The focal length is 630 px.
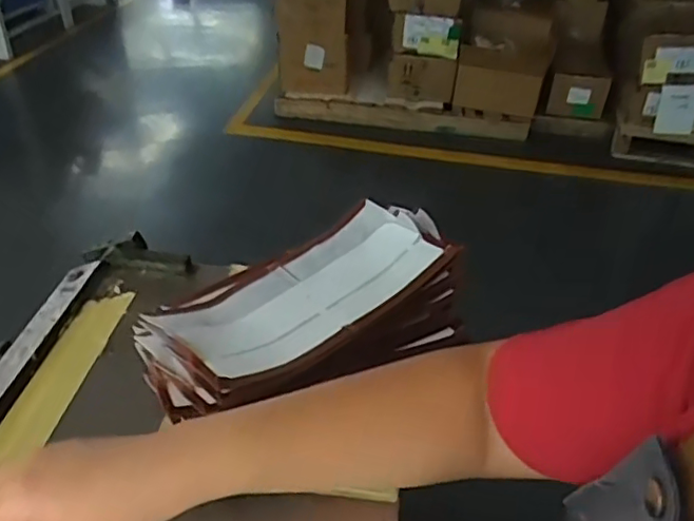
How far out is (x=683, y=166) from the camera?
7.357 feet

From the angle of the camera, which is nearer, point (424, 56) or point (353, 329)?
point (353, 329)

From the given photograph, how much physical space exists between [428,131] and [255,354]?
2371mm

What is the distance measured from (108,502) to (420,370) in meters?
0.193

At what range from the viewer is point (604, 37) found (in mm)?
2129

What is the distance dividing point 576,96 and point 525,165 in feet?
1.220

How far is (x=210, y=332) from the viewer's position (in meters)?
0.446

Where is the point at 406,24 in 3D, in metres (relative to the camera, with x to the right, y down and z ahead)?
(0.215, -0.850, 2.268)

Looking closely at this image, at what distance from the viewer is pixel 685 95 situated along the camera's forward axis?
6.700 feet

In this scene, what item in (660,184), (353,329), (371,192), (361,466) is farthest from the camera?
(371,192)

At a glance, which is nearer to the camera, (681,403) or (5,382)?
(681,403)

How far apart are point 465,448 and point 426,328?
130 mm

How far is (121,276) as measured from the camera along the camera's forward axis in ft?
1.923

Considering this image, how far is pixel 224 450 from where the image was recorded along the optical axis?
0.345 meters

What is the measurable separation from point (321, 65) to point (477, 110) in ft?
2.569

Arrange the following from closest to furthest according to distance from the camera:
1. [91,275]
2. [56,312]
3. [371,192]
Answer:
[56,312]
[91,275]
[371,192]

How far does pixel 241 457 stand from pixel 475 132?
7.903 feet

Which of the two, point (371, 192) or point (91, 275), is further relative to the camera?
point (371, 192)

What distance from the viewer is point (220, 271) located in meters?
0.598

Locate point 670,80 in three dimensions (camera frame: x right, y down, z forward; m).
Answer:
(1.031, -0.573, 2.004)

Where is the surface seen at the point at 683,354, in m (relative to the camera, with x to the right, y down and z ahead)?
(0.137, 0.038, 0.256)

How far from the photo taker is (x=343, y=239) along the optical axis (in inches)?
20.97

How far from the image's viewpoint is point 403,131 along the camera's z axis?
2693 mm
